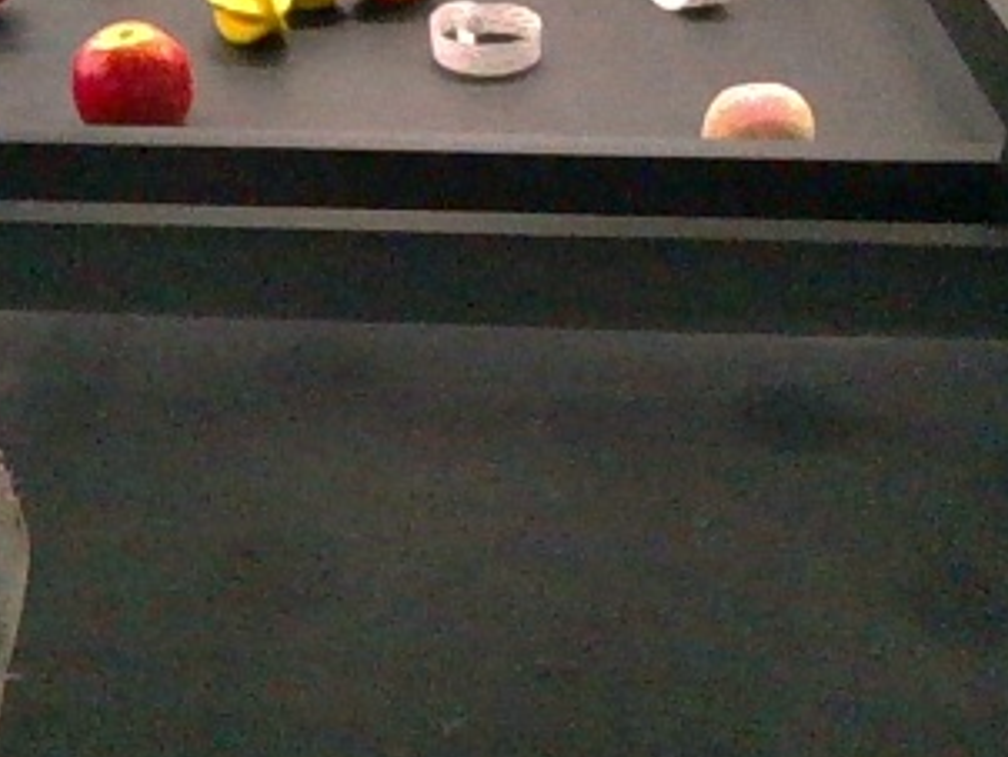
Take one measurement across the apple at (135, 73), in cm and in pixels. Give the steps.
Actual span ≈ 9.1 cm
Edges: (71, 73), (191, 73)
Apparent span = 191 − 71 = 120 px
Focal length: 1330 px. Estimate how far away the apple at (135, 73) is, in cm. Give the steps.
Distance = focal length × actual span ÷ apparent span = 1330 × 9.1 ÷ 120 = 100.9 cm
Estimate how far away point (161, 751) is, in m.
0.570
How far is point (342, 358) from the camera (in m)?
0.793
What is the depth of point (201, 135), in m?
0.884
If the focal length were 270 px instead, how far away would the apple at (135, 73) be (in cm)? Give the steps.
Distance = focal length × actual span ÷ apparent span = 270 × 9.1 ÷ 120 = 20.5 cm
